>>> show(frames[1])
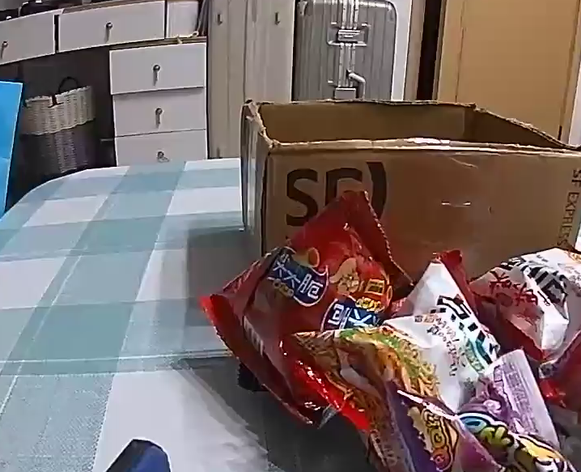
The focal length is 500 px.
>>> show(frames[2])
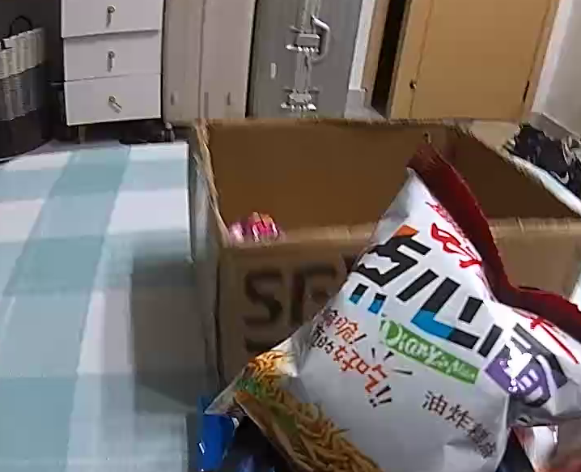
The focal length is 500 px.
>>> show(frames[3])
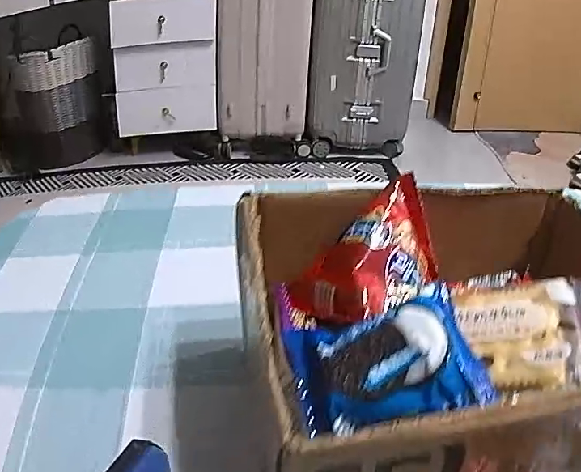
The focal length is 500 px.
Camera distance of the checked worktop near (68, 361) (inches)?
15.1 inches

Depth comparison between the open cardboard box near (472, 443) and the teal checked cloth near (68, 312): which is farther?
the teal checked cloth

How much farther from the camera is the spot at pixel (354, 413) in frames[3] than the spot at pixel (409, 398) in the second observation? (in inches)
5.2 inches

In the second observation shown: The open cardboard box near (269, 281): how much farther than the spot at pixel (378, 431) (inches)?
6.6 inches

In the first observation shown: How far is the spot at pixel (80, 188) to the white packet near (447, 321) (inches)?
24.4 inches

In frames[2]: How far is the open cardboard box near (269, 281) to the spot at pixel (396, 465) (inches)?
6.9 inches

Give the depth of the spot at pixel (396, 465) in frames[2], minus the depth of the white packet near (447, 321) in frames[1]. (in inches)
-5.5 inches

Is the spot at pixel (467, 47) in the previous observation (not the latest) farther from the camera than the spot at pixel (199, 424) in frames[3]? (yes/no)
yes

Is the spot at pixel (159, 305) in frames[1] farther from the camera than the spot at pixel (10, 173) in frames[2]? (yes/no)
no

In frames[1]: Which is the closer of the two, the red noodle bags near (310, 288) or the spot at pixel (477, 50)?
the red noodle bags near (310, 288)

